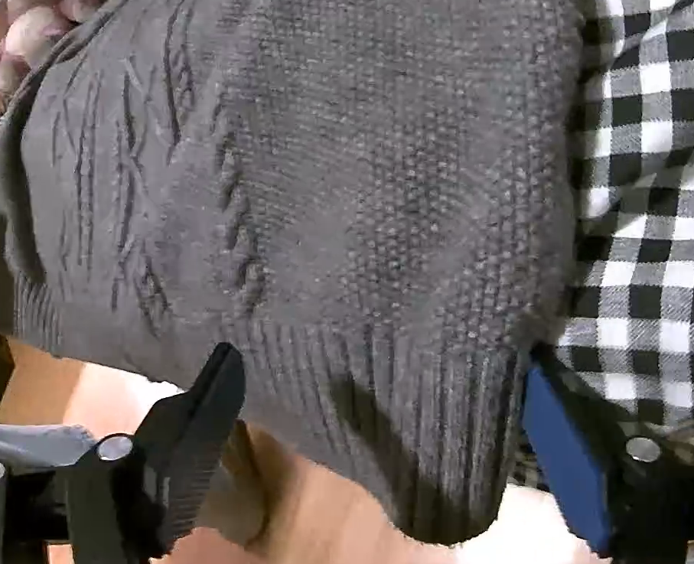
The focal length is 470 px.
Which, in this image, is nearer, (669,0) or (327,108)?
(669,0)

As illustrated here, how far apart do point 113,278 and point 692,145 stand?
260 mm

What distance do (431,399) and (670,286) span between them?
0.067 metres

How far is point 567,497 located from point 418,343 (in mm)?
58

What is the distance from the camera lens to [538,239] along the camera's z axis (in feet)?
0.330

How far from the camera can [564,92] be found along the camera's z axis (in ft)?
0.314

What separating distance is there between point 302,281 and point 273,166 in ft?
0.128

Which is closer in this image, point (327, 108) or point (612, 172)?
point (612, 172)

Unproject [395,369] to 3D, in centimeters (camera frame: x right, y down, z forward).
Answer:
(1.3, 2.4, 12.9)

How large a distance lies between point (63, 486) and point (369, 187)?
0.107 m

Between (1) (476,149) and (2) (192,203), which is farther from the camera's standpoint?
(2) (192,203)

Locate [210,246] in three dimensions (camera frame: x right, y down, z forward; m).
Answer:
(-0.052, -0.013, 0.174)

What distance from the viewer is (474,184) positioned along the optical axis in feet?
0.359

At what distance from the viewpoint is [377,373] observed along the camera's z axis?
0.441ft

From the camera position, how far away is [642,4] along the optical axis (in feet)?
0.301

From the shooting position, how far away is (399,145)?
123 mm

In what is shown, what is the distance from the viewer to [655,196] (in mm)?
99

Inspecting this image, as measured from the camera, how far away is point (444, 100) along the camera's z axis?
115 mm

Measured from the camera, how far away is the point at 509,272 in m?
0.104

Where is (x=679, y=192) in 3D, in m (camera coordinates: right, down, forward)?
(0.083, -0.021, 0.095)

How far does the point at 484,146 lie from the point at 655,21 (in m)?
0.062
